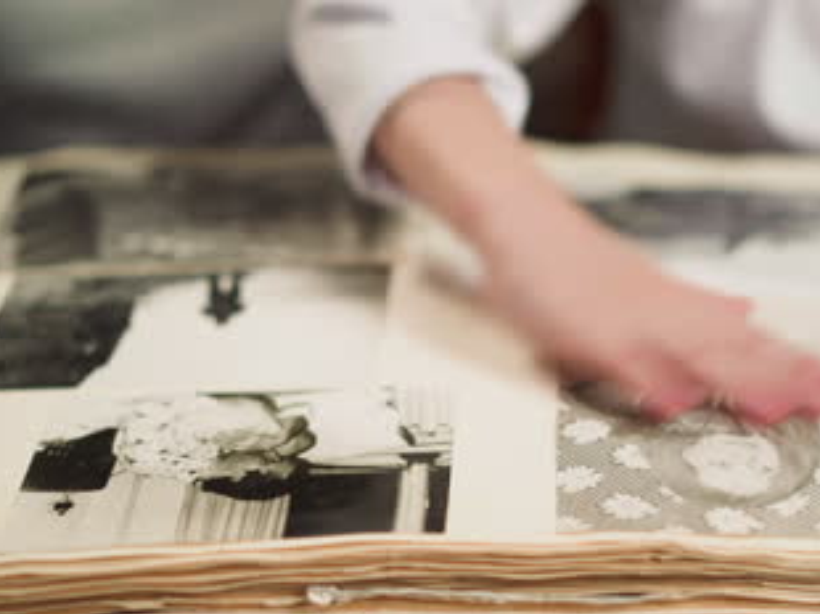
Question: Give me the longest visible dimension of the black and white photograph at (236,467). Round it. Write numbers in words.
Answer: Sixteen centimetres.

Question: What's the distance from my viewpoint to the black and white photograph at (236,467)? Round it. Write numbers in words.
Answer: Sixty-four centimetres.

